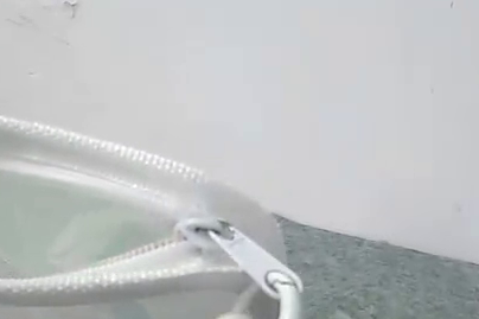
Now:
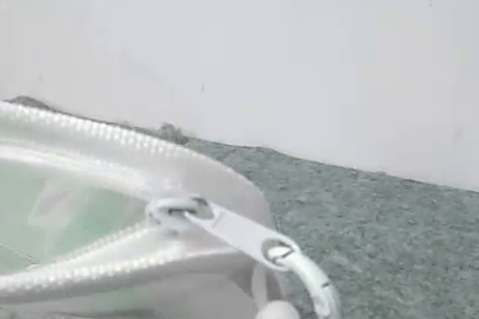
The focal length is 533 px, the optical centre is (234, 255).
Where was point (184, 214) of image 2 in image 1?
[209, 233]
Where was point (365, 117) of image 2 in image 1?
[371, 190]
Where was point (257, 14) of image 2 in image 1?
[274, 92]
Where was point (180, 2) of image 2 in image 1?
[203, 79]
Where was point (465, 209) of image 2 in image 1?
[465, 279]
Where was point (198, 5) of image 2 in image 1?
[219, 82]
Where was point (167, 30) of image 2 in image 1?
[189, 102]
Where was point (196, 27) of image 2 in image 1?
[216, 101]
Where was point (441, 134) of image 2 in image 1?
[442, 208]
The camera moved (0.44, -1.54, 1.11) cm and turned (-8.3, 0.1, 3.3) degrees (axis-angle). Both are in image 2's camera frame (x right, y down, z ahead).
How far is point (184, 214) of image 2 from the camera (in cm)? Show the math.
Same point in image 1: (209, 233)
Lens distortion: small
With the camera's turn undone = (209, 233) rotated by (8.3, -0.1, -3.3) degrees = (204, 156)
Parallax in y = 156 - 214 = -58 px
Pixels from centre = 156 - 255 = -99 px
Depth = (focal length * move down - pixels from centre * move ahead) / parallax = (533 * (-1.54) - (-99) * 1.11) / (-58) = (-820.82 - (-109.89)) / (-58) = -710.93 / (-58) = 12.3 cm
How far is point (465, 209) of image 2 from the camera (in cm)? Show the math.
Same point in image 1: (465, 279)
Lens distortion: small
With the camera's turn undone = (465, 279) rotated by (8.3, -0.1, -3.3) degrees = (464, 188)
Parallax in y = 188 - 209 = -21 px
Pixels from centre = 188 - 255 = -67 px
Depth = (focal length * move down - pixels from centre * move ahead) / parallax = (533 * (-1.54) - (-67) * 1.11) / (-21) = (-820.82 - (-74.37)) / (-21) = -746.45 / (-21) = 35.5 cm
